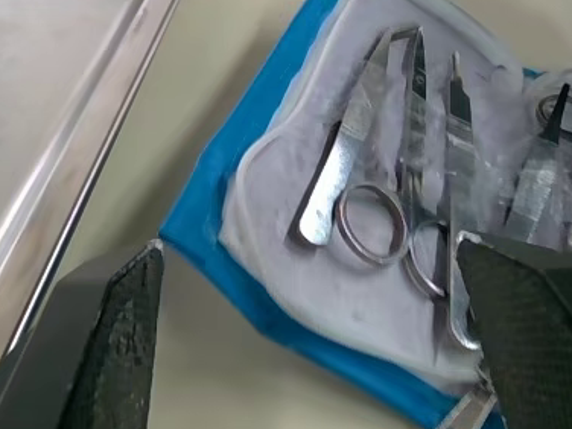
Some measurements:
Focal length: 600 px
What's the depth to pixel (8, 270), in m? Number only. 0.147
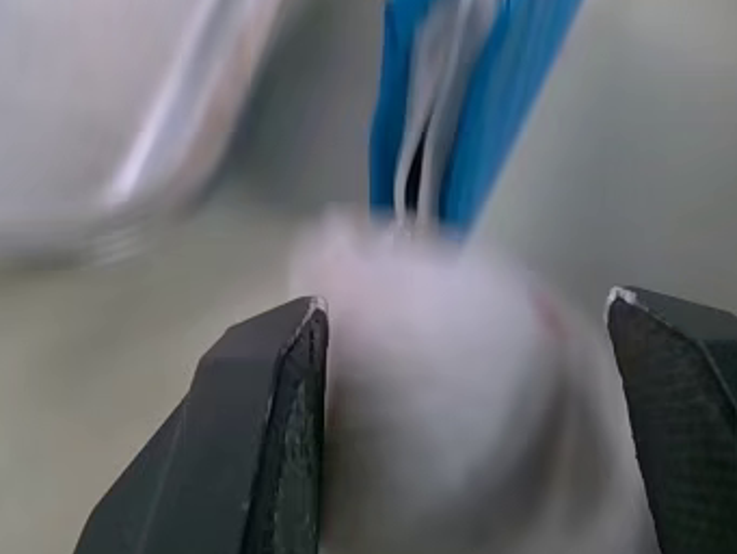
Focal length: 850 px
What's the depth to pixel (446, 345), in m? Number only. 0.093
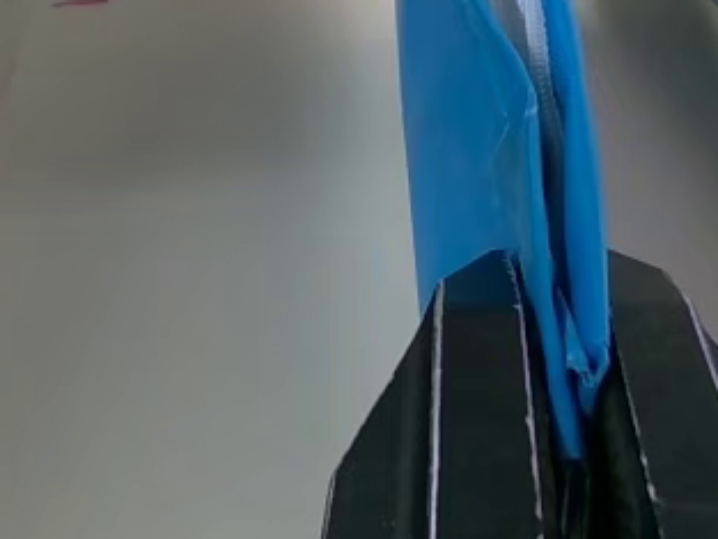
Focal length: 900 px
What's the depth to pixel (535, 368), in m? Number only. 0.070
